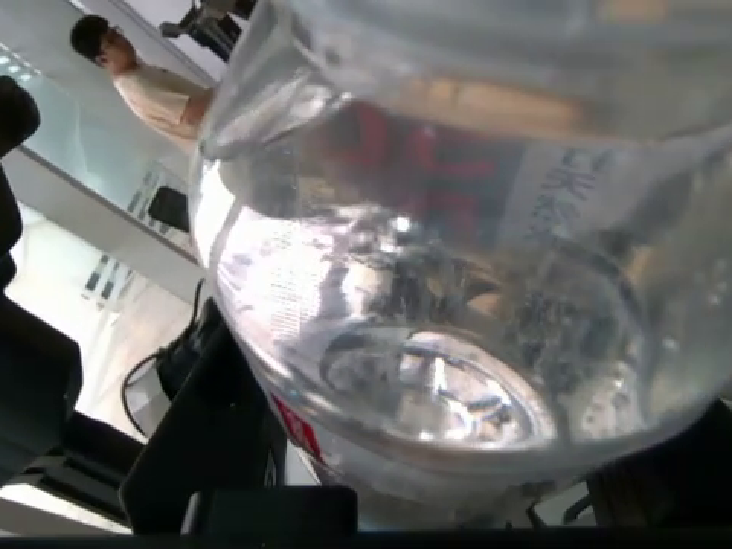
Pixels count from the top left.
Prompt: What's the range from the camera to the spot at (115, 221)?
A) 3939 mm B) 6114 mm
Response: A) 3939 mm

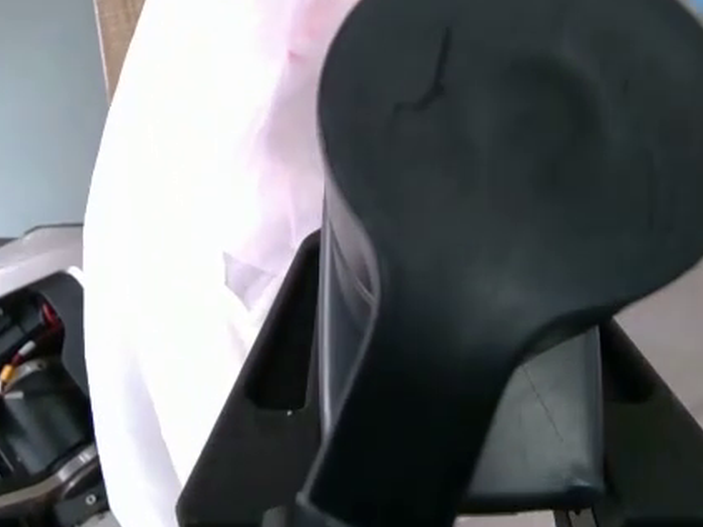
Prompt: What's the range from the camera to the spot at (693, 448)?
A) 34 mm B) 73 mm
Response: B) 73 mm

